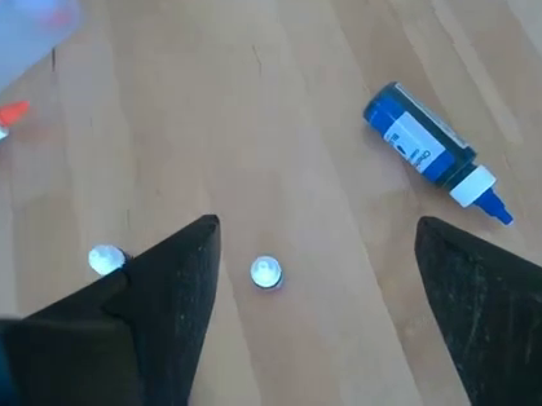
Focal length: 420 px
In the camera's view, would moving the gripper a little to the right bring it sideways nearer to the white cap near x=106, y=257? -> no
Does a rightward nudge carry the white cap near x=106, y=257 away from the centre or toward the centre of the image? -> toward the centre
If the gripper moved sideways into the blue-labelled bottle near x=414, y=129, which side of the gripper, left or right, would lead into the contact, as the camera sees it? -> right
